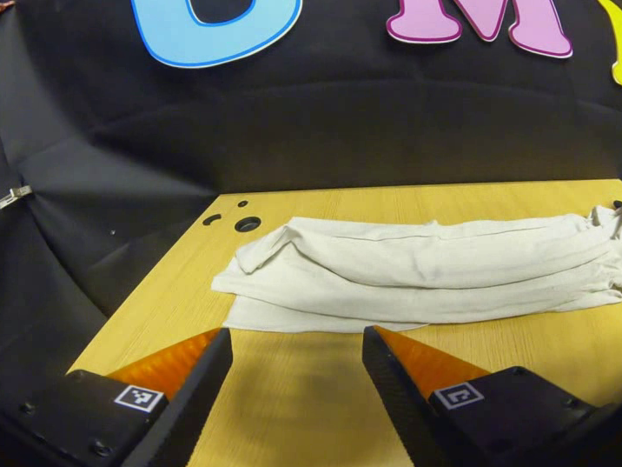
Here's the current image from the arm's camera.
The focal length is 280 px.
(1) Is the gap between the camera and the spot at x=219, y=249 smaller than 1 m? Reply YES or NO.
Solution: YES
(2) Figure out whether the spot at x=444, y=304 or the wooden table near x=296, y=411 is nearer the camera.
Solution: the wooden table near x=296, y=411
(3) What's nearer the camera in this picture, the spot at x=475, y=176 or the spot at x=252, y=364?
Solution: the spot at x=252, y=364
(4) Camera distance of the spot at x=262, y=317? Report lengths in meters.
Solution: 0.341 m
